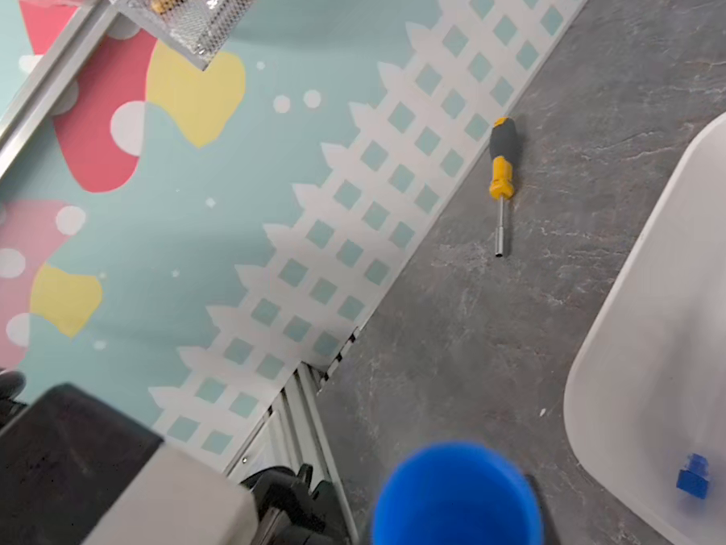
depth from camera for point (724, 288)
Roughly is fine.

About 33 cm

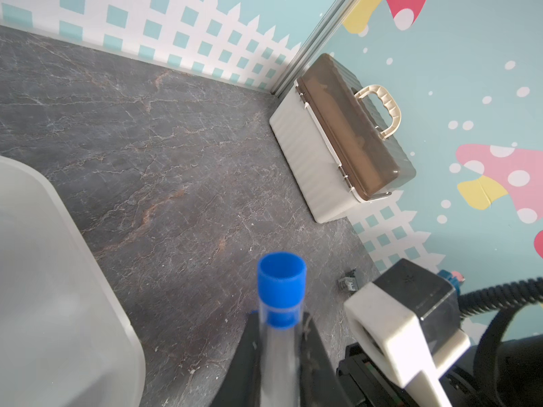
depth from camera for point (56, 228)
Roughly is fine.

About 21 cm

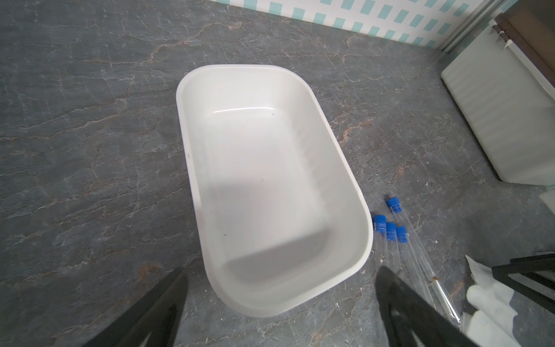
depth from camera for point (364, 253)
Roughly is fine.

About 18 cm

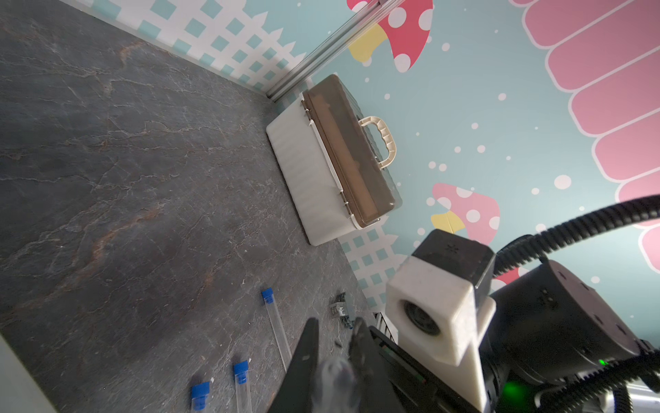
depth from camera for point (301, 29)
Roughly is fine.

About 58 cm

